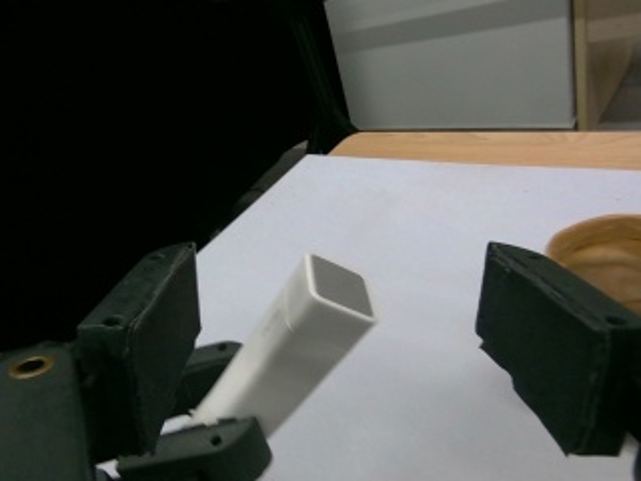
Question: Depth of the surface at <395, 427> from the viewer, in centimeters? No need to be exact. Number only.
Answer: 26

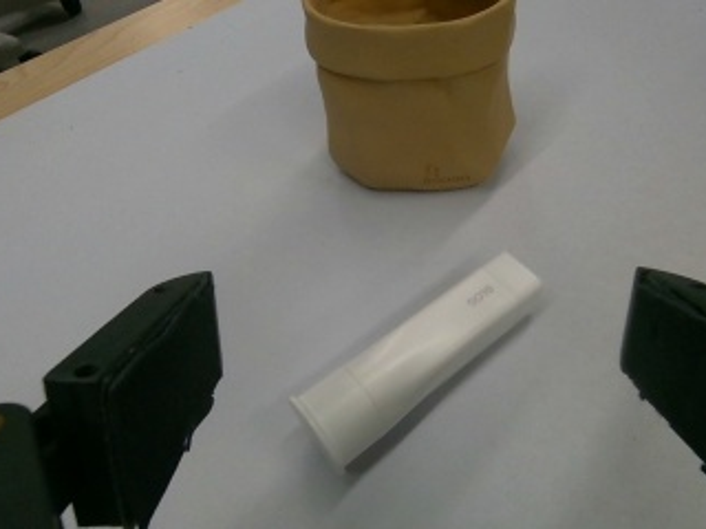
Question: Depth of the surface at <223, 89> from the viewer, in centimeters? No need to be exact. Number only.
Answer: 27

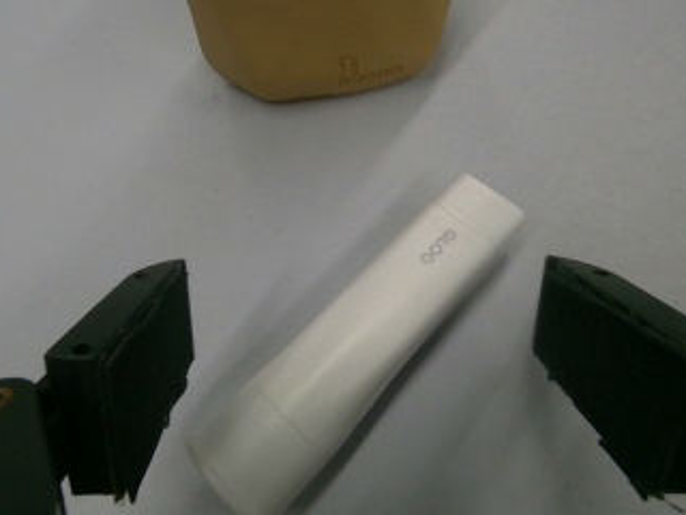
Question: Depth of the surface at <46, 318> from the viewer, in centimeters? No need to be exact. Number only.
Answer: 13

